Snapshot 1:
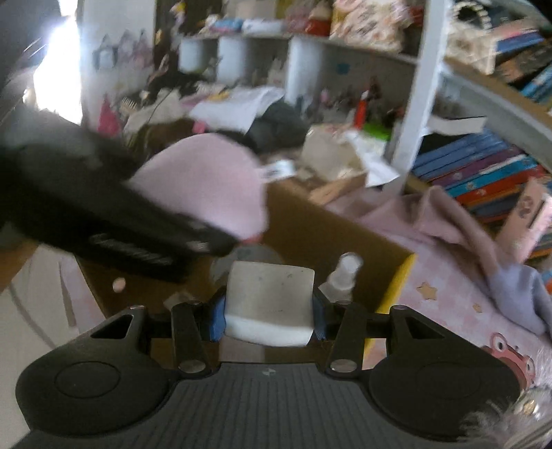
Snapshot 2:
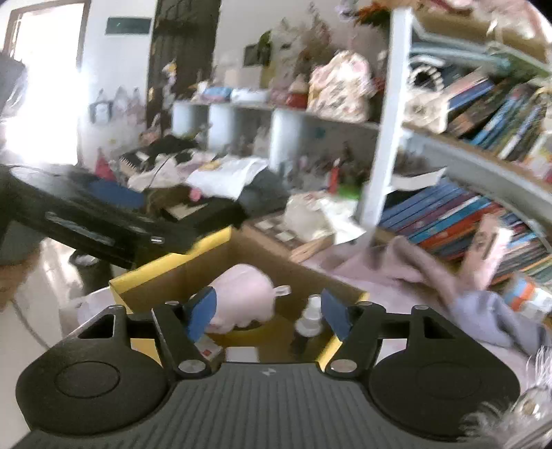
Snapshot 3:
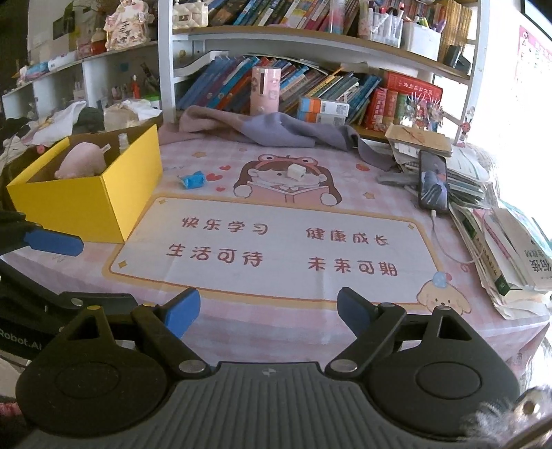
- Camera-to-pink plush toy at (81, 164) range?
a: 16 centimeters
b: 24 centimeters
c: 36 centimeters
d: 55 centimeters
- c
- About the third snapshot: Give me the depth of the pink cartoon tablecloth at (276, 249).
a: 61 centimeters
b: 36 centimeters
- b
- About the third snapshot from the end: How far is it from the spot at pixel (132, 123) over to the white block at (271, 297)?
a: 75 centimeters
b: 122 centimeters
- a
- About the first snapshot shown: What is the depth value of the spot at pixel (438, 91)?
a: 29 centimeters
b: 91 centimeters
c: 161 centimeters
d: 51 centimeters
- d
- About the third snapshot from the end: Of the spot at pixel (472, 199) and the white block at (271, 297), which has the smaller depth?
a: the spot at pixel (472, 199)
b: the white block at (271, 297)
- b
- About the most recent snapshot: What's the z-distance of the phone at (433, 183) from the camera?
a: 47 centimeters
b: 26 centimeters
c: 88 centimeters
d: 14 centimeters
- a
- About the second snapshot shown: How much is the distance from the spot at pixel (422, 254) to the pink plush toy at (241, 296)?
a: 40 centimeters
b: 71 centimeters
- a
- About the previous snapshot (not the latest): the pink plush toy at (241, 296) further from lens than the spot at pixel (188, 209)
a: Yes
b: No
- b
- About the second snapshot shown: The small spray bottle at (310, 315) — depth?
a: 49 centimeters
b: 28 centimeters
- b
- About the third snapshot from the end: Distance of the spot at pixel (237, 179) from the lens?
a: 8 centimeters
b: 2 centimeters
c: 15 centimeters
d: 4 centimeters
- c
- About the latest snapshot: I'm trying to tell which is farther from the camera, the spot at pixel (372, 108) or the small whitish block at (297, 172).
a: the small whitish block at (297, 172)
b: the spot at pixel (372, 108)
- b
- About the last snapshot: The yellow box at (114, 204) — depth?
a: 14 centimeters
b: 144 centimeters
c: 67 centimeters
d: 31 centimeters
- d
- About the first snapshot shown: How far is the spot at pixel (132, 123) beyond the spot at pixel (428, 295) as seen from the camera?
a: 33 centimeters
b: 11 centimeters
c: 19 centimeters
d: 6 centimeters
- a
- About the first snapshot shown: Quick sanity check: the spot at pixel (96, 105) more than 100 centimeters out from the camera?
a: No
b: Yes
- b
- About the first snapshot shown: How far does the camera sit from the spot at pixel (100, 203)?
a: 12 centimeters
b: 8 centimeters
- b
